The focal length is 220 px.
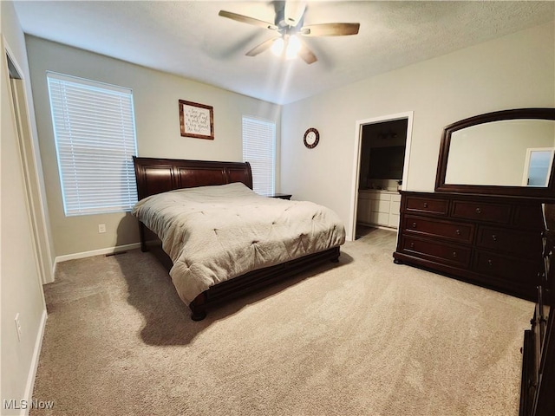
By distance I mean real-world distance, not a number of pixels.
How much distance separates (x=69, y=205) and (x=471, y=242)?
4708 millimetres

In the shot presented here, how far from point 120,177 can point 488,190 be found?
4607 mm

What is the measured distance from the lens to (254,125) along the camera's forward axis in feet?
14.6

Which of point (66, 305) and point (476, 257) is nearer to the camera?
point (66, 305)

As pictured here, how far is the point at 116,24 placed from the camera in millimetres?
2199

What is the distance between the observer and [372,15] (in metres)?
2.00

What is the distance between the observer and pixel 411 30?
2209 mm

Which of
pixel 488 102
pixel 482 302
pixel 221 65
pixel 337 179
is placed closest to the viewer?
pixel 482 302

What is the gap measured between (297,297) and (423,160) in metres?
2.43

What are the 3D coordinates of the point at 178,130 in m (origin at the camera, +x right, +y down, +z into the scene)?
(-1.58, -1.23, 3.54)

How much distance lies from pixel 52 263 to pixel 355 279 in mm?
3368

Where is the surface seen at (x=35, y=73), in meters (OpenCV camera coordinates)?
(-2.71, -1.51, 2.49)

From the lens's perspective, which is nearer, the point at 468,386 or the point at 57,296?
the point at 468,386

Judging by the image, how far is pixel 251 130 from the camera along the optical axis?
14.5 ft

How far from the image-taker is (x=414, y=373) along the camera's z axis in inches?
51.3

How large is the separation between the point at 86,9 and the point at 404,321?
151 inches

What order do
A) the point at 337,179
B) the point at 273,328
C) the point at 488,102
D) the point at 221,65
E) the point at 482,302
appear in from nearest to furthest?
the point at 273,328 → the point at 482,302 → the point at 488,102 → the point at 221,65 → the point at 337,179

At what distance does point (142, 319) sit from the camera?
5.73 ft

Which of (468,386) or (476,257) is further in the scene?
(476,257)

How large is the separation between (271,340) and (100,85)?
11.8 ft

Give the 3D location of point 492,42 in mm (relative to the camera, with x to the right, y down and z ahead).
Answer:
(2269, -1739, 2342)

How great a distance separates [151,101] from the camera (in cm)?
325

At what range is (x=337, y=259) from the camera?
2861mm
